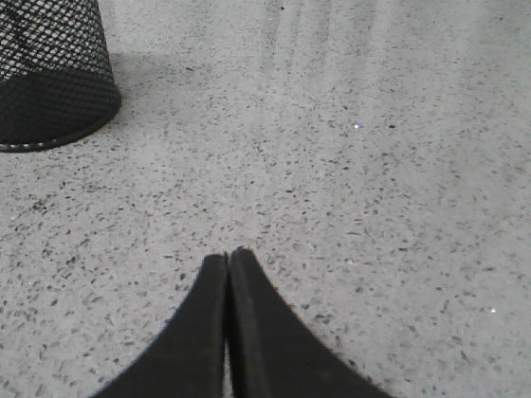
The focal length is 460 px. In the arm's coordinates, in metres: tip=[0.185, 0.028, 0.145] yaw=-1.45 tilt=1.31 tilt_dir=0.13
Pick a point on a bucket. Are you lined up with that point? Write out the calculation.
Bucket: pixel (24, 48)
Where the gripper would land if lowered straight down: (241, 365)
Gap right in the image ~ -0.090 m
Gap up in the image ~ 0.123 m
Image right, in the arm's axes = (cos(yaw), sin(yaw)) = (cos(-1.45), sin(-1.45)) = (0.121, -0.993)
Image up, in the arm's axes = (-sin(yaw), cos(yaw)) = (0.993, 0.121)
Move = gap right * image right + gap up * image up = -0.090 * (0.121, -0.993) + 0.123 * (0.993, 0.121) = (0.111, 0.104) m
Goal = tip + move = (0.185, 0.028) + (0.111, 0.104) = (0.296, 0.132) m
Distance to move = sqrt(0.111**2 + 0.104**2) = 0.152 m
Lined up (within 0.02 m)? 0.152 >= 0.02, so no
